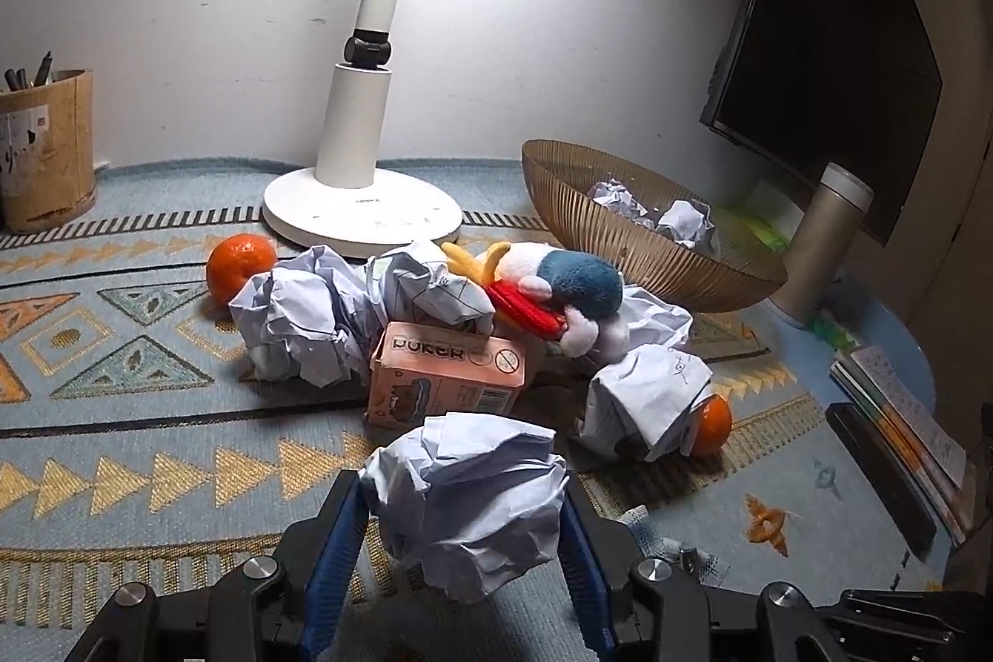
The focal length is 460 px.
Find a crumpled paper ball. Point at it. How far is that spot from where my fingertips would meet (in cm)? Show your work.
Where the fingertips would meet: pixel (453, 481), depth: about 13.1 cm
Crumpled paper ball: pixel (470, 507), depth: about 10.0 cm
Ahead = object depth - fingertip depth = 10.0 - 13.1 = -3.1 cm
Right of the fingertips: about 0.4 cm
Down from the fingertips: about -0.2 cm
Distance = sqrt(ahead^2 + right^2 + down^2) = sqrt((-3.1)^2 + 0.4^2 + (-0.2)^2) = 3.1 cm
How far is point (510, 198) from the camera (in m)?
0.452
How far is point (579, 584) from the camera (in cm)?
8.4
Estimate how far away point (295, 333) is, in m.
0.164
